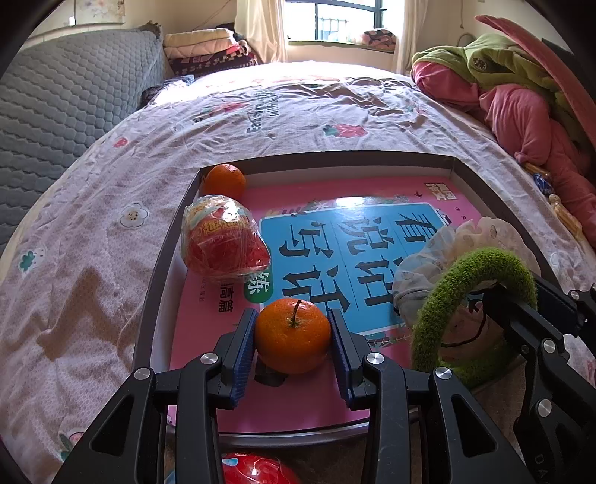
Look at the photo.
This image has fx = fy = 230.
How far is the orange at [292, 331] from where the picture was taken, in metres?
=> 0.094 metres
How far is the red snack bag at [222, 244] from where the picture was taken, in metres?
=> 0.122 metres
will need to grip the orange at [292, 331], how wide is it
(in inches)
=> 1.4 inches
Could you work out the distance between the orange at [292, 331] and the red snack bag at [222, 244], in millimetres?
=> 61 millimetres
